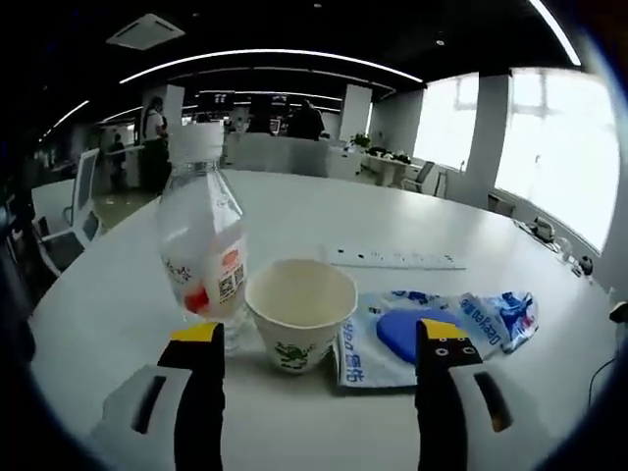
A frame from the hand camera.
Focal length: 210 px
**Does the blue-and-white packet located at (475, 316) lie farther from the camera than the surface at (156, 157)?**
nope

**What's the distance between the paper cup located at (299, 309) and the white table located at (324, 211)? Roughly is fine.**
about 349 mm

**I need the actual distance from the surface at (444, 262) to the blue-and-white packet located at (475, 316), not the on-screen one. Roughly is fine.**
about 165 mm

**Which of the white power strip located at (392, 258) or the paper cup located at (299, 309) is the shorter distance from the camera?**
the paper cup

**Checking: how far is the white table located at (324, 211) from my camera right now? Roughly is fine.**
about 487 mm

